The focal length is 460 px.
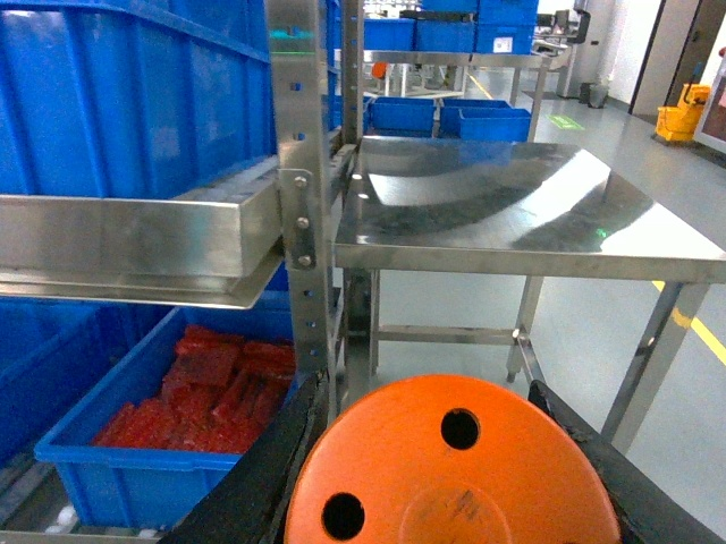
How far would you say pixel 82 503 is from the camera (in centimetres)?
69.5

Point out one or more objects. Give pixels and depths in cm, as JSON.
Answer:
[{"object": "orange cap", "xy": [448, 487], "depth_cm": 6.4}]

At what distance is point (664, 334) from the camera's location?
703 millimetres

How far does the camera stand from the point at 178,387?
89.3 centimetres

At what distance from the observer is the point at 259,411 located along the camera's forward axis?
868 millimetres

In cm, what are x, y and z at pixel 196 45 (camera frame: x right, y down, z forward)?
(-18.3, -25.4, 48.5)

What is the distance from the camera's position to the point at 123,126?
0.38 m

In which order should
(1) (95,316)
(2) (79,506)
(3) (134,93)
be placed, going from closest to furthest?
(3) (134,93), (2) (79,506), (1) (95,316)

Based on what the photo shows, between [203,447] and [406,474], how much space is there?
0.81m

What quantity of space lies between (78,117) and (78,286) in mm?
156

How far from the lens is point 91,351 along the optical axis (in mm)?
1035

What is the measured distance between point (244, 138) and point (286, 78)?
25.2 cm

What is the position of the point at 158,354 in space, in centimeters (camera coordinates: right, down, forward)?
(-44.4, 15.1, 96.2)

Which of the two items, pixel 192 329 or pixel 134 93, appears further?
pixel 192 329

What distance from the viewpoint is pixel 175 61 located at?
44.4 centimetres

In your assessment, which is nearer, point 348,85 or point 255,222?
point 255,222

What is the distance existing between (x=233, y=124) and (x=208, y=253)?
0.29m

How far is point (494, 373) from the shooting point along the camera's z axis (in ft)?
5.18
